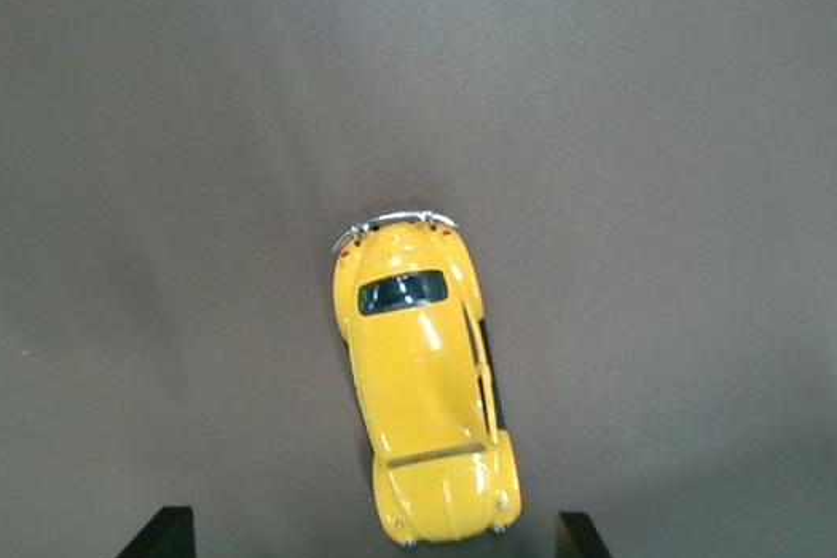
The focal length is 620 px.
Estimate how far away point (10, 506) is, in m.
0.22
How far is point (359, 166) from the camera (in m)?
0.21
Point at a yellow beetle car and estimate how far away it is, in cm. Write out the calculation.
Position in the image: (405, 281)
Endpoints: (356, 391), (490, 363)
Apparent size = √((490 - 356)² + (391 - 363)²) = 137 px
Physical size ≈ 4.2 cm
Distance = focal length · physical size / apparent size = 620 · 4.2 / 137 = 19.0 cm
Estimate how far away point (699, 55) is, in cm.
19.9
